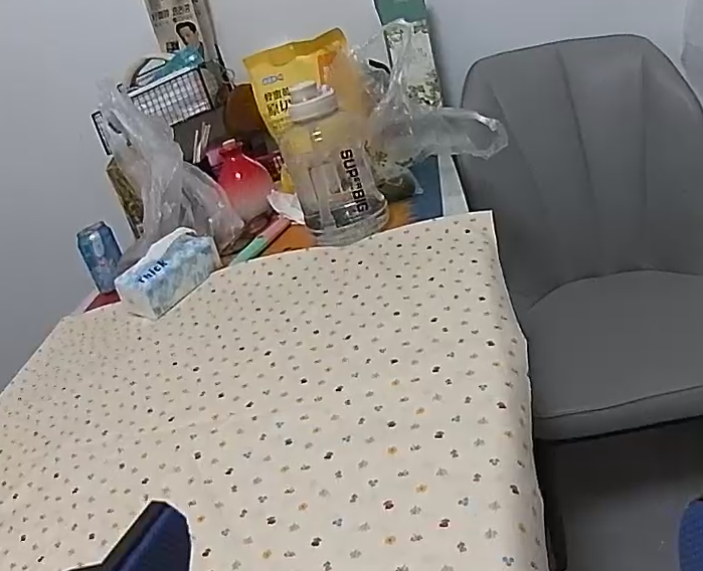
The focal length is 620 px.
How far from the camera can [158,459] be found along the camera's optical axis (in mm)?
545

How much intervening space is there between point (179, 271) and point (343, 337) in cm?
33.6

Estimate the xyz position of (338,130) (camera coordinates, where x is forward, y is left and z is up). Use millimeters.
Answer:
(820, 20, 210)

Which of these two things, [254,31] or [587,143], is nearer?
[587,143]

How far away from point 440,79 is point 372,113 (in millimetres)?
426

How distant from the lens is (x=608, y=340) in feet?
3.21

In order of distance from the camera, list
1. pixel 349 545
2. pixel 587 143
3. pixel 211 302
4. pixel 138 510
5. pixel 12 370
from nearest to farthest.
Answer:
pixel 349 545 → pixel 138 510 → pixel 211 302 → pixel 587 143 → pixel 12 370

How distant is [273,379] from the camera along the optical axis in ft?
2.00

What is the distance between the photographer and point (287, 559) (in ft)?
1.30

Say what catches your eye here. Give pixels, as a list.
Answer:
- water bottle (337, 180)
- yellow snack bag (297, 69)

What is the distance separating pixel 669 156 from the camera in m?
1.03

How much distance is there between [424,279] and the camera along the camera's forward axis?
2.309 feet

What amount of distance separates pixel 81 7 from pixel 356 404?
3.850 ft

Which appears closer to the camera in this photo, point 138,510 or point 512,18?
point 138,510

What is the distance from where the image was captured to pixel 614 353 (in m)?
0.95

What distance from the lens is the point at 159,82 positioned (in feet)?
3.71

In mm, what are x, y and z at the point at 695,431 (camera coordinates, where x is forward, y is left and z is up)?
(1245, -792, -335)

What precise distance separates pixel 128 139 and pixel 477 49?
691mm
